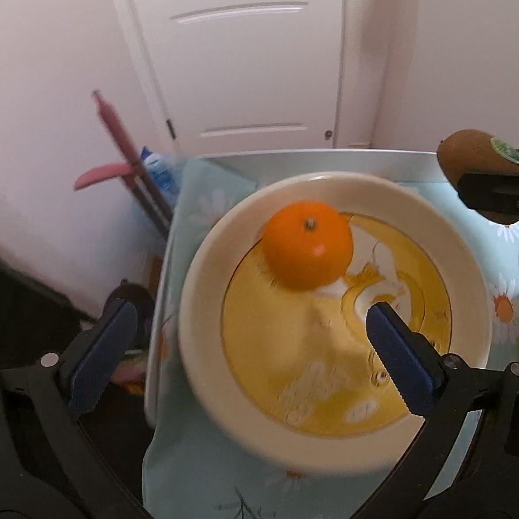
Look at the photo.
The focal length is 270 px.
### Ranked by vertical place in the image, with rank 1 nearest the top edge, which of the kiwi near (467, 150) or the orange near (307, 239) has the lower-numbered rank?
the kiwi

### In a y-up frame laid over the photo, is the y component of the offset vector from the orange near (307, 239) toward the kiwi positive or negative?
positive

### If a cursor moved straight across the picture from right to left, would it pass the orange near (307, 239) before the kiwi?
no

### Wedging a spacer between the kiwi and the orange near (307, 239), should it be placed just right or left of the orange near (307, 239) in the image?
right

